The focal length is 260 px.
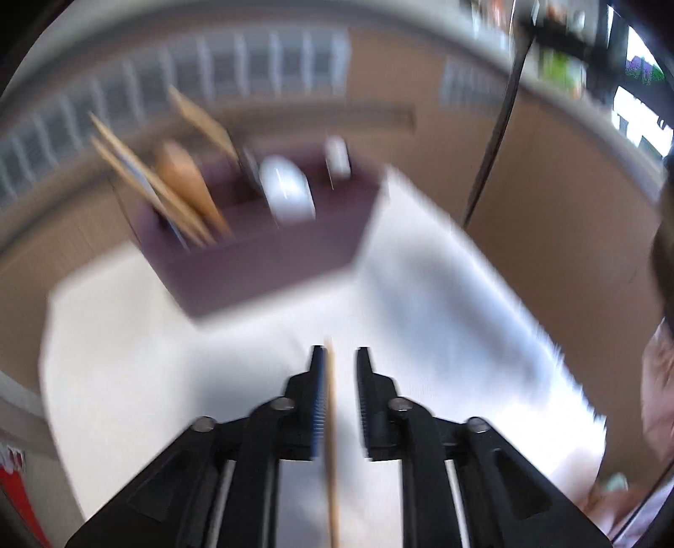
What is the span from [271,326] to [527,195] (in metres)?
0.739

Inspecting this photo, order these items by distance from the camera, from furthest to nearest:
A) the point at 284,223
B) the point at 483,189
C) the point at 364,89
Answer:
the point at 483,189 → the point at 364,89 → the point at 284,223

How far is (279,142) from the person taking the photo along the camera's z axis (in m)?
0.272

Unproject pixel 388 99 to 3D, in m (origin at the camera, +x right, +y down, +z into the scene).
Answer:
(0.071, -0.260, 0.290)

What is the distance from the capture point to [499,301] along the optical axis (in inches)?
10.46

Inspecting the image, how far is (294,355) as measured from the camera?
0.207 meters

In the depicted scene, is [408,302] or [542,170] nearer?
[408,302]

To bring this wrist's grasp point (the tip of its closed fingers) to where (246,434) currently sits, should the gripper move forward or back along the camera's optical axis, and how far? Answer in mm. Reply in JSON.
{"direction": "back", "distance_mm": 70}

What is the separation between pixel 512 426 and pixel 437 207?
53.7 cm

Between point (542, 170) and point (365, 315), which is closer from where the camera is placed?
point (365, 315)

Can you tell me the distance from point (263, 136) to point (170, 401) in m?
0.287

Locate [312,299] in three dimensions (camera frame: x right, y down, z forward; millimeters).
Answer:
(-24, 14, 240)

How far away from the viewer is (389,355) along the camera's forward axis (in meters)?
0.219

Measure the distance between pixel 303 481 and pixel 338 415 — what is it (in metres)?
0.061

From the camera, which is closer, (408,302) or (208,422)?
(208,422)

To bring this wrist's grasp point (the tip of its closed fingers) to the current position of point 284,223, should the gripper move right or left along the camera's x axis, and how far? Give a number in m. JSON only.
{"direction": "left", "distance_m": 0.031}

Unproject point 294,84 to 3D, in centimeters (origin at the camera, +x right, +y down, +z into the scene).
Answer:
(-4.7, -21.8, 21.7)

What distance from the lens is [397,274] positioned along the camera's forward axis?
272 millimetres

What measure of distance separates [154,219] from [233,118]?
0.473 feet

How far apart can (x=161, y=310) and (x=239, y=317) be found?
85 millimetres

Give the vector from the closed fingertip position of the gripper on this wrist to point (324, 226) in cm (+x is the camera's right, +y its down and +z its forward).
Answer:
(-0.8, -7.4, 3.7)

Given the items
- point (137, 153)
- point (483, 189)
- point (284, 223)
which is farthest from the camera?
point (483, 189)

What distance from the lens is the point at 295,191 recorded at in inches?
6.91

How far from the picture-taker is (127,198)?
20.5 centimetres

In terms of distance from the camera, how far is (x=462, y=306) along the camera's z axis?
0.837 feet

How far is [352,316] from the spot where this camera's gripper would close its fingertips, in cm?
10.7

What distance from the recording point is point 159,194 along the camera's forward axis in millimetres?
145
